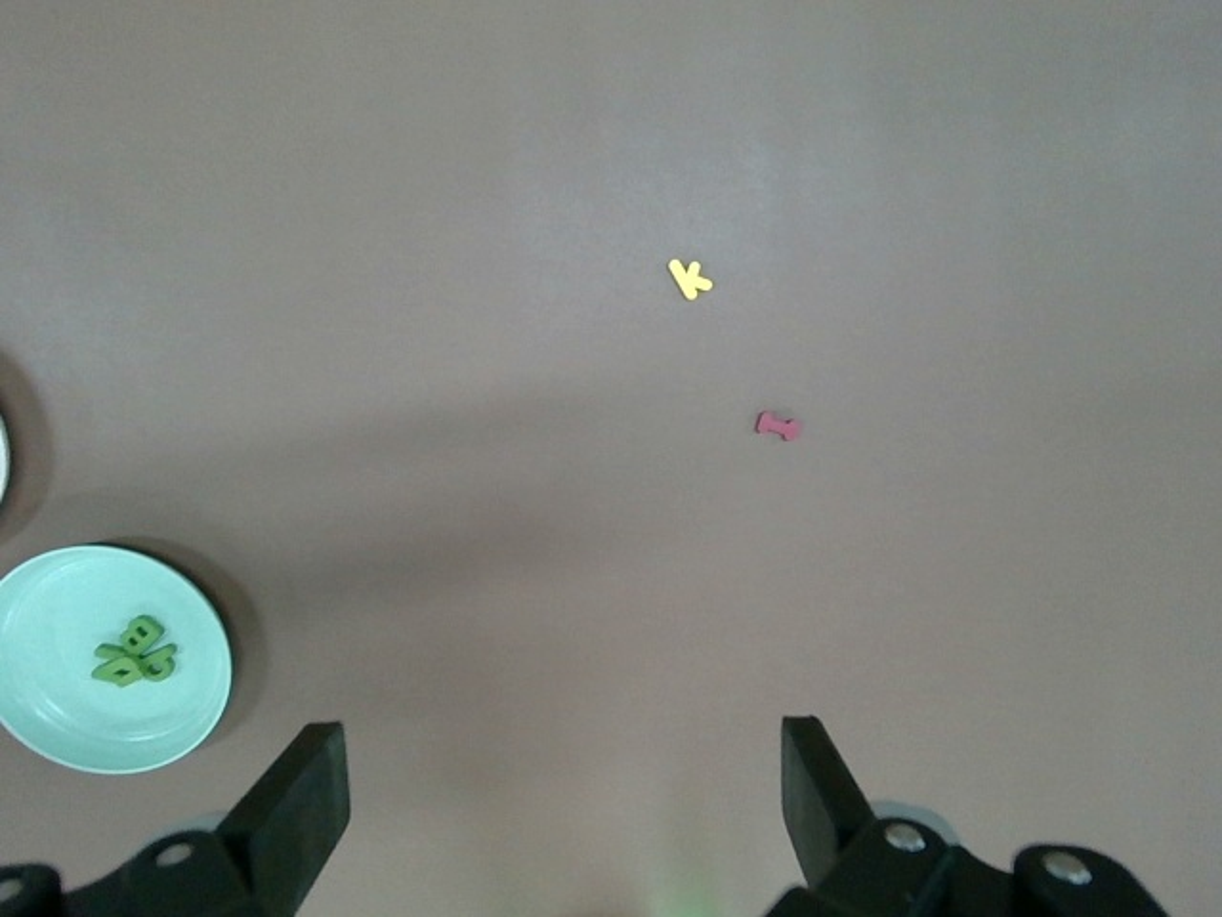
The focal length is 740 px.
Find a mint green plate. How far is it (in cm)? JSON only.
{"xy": [69, 600], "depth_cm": 59.7}
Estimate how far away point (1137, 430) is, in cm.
61.3
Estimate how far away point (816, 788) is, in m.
0.12
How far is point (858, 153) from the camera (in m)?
0.56
